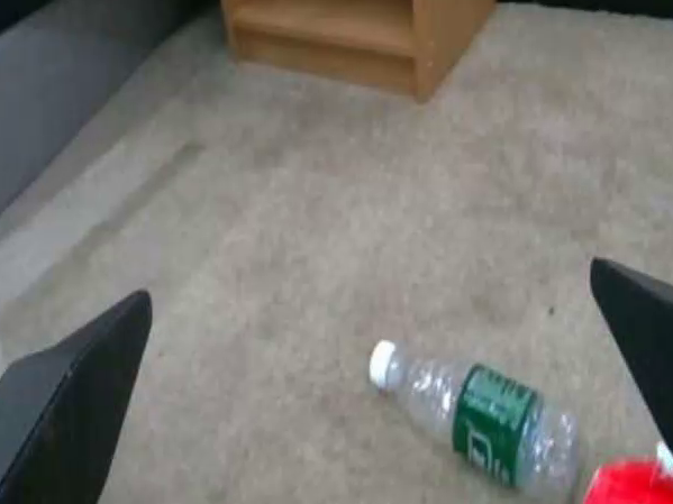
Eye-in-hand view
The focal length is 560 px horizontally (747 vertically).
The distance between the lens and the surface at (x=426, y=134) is 0.787 meters.
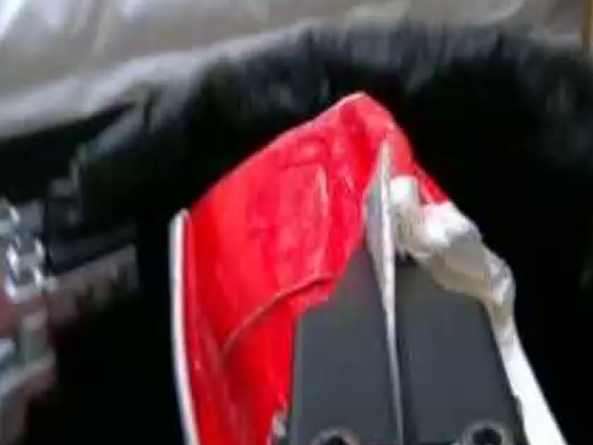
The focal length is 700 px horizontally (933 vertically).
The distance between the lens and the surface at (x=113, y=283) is 0.202 meters.
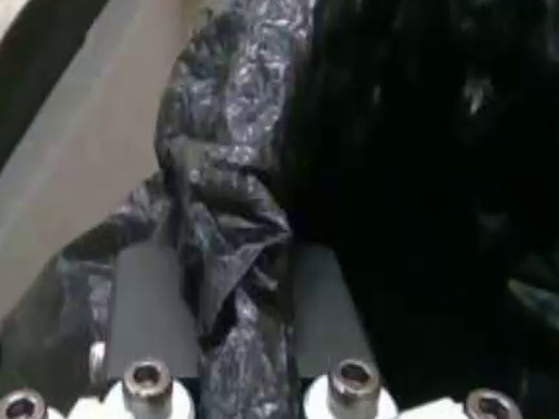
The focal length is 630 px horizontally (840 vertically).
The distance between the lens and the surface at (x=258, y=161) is 0.118 meters.
